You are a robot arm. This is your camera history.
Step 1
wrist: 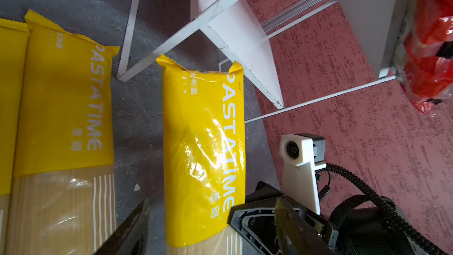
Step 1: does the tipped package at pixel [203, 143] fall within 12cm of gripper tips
yes
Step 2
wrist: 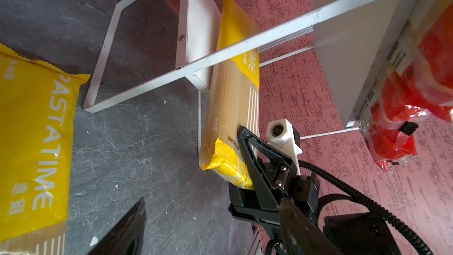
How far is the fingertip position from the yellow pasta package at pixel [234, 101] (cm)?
11.8cm
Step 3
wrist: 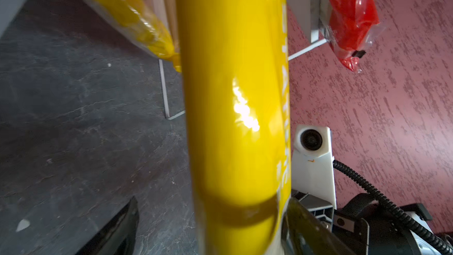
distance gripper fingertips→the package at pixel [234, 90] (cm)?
6.7cm
